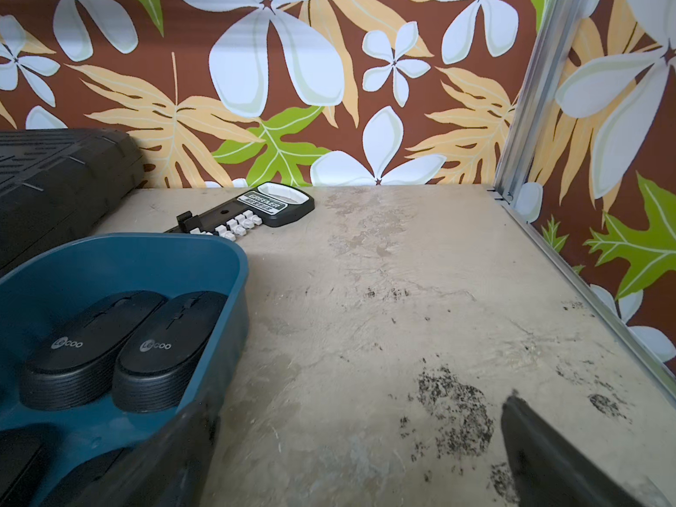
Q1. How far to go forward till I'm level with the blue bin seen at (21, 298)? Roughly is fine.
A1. 11 cm.

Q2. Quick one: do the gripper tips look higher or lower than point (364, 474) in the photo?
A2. Higher.

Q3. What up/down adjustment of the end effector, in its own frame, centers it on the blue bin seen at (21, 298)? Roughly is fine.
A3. Down 3 cm.

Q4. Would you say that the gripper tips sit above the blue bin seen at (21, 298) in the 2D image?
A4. No.

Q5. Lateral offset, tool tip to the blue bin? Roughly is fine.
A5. Left 24 cm.

